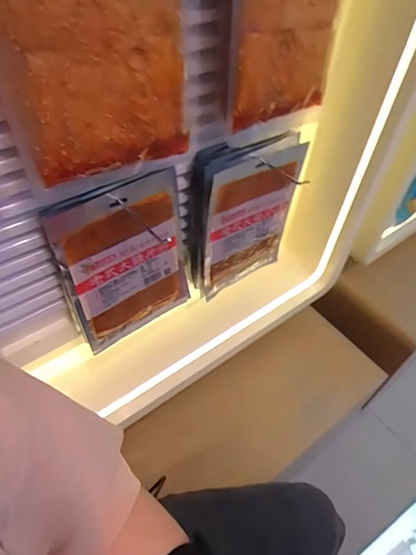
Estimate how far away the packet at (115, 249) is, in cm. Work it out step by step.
Edges: (102, 186), (150, 321)
Actual size ≈ 19.9 cm
Size in pixels = √((150 - 102)² + (321 - 186)²) = 143 px
Focal length ≈ 380 px
Distance from the camera = focal length × actual size / size in pixels = 380 × 19.9 / 143 = 52.9 cm
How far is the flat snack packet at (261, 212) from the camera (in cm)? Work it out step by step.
Edges: (306, 143), (206, 299)
Actual size ≈ 29.4 cm
Size in pixels = √((306 - 206)² + (299 - 143)²) = 185 px
Distance from the camera = focal length × actual size / size in pixels = 380 × 29.4 / 185 = 60.4 cm
